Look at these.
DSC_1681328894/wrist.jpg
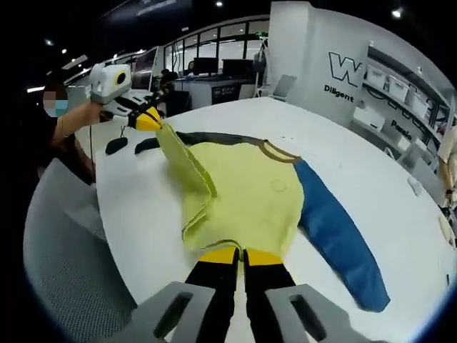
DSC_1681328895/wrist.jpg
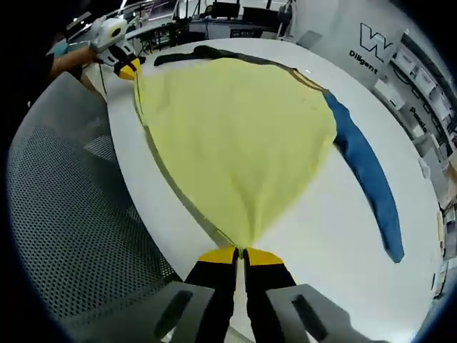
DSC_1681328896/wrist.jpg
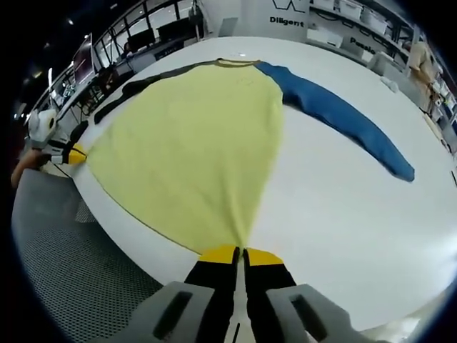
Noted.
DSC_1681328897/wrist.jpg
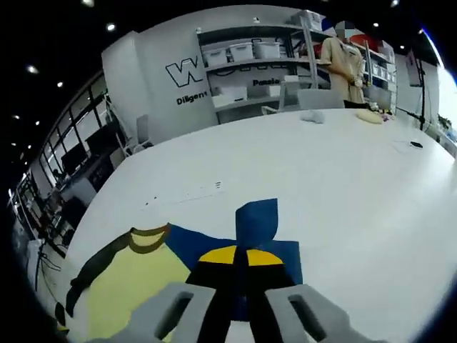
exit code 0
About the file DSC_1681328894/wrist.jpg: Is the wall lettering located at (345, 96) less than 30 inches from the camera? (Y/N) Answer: N
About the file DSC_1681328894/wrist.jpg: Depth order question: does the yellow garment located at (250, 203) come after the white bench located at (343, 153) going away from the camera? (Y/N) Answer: N
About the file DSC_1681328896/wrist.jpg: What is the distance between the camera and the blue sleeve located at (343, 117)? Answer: 7.6 inches
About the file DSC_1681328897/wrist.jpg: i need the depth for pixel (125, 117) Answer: 68.6 inches
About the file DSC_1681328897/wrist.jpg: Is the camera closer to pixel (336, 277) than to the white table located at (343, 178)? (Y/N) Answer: Y
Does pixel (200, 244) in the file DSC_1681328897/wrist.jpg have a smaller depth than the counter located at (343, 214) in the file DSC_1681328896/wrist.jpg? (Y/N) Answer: N
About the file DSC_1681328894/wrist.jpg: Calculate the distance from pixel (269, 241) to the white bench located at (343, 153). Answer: 19.3 inches
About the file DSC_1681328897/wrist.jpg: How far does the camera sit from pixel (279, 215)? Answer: 11.1 inches
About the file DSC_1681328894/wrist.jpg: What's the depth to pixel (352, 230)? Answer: 9.4 inches
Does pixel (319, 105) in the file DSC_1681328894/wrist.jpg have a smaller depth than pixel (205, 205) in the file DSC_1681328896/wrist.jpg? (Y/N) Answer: N
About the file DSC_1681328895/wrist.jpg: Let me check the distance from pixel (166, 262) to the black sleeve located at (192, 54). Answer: 20.3 inches
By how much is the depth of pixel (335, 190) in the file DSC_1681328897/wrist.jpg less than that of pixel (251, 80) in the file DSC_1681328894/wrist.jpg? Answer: 74.7 inches
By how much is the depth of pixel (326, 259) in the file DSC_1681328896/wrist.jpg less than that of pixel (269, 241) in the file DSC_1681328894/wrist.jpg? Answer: 4.8 inches
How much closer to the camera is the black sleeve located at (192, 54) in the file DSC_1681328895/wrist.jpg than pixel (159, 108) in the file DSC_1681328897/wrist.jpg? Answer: 67.9 inches
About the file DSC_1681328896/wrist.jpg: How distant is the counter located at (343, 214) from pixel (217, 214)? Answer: 5.0 inches
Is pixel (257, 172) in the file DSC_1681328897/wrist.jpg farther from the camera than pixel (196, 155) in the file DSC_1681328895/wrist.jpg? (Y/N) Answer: Y
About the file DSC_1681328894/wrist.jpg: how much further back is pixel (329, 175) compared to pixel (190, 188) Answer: 3.8 inches
